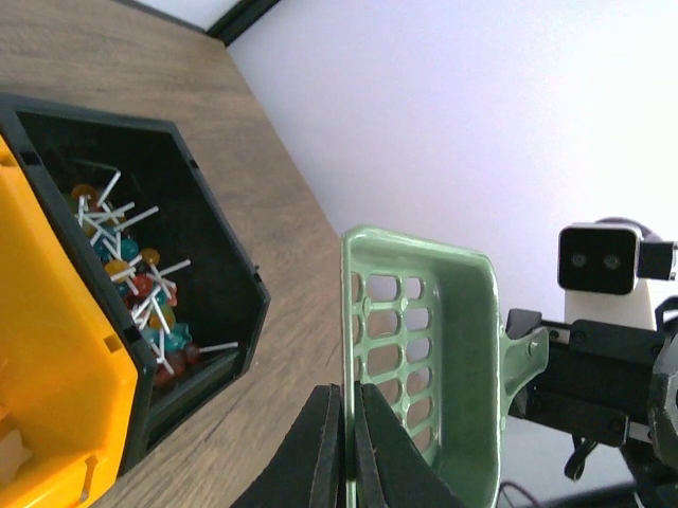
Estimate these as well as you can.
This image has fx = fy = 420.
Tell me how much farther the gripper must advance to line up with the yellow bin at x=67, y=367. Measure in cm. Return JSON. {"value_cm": 6.6}
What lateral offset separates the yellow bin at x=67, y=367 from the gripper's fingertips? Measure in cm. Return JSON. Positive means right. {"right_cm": -11.7}
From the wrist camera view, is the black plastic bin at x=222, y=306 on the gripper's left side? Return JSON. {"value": true}
